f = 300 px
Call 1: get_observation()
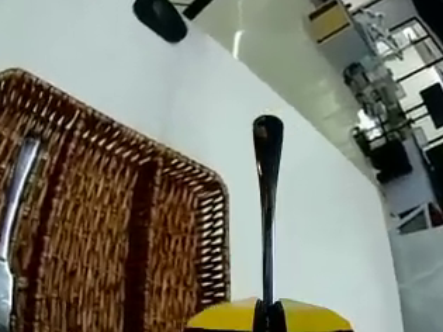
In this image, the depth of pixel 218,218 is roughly 30 cm.
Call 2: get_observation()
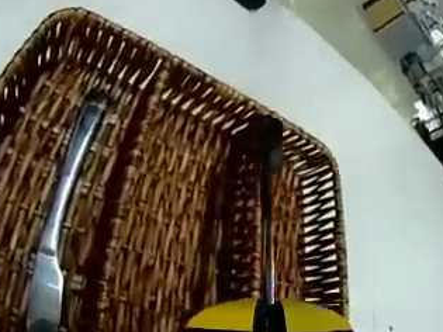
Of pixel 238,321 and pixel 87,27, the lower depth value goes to pixel 238,321.
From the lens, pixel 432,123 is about 372 cm away.
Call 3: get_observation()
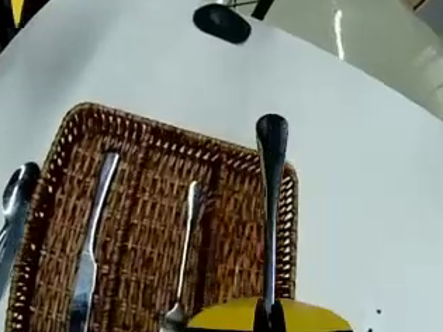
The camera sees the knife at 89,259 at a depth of 26 cm.
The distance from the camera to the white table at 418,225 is 42 cm.
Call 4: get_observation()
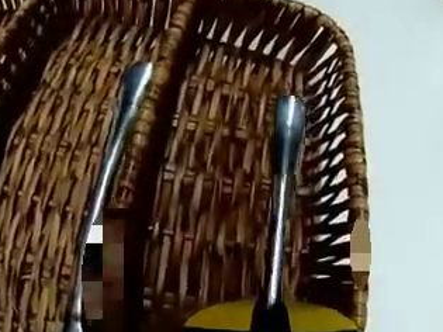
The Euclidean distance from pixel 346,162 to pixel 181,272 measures 8 cm.
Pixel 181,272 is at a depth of 12 cm.
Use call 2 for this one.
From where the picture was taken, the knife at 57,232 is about 15 cm away.
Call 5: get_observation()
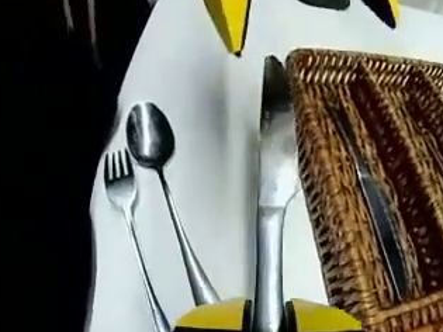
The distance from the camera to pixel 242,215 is 23 cm.
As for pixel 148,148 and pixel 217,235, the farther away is pixel 148,148.
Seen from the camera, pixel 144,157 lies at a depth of 26 cm.
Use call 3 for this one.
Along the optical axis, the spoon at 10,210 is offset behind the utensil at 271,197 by 10 cm.
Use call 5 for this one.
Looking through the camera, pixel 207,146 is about 27 cm away.
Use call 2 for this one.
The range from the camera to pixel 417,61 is 406 cm.
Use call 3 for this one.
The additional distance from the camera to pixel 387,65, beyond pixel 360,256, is 192 cm.
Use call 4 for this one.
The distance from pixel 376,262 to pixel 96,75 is 19 cm.
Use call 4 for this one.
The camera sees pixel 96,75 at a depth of 15 cm.
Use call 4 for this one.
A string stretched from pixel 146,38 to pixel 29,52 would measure 7 cm.
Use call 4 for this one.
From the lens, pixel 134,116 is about 14 cm away.
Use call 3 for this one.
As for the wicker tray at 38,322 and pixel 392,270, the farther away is pixel 392,270.
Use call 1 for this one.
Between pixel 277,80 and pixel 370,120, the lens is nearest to pixel 277,80.
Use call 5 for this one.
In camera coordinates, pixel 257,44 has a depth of 38 cm.
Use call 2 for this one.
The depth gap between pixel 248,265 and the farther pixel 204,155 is 6 cm.
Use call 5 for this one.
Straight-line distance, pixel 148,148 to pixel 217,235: 10 cm.
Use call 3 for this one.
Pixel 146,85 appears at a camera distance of 37 cm.
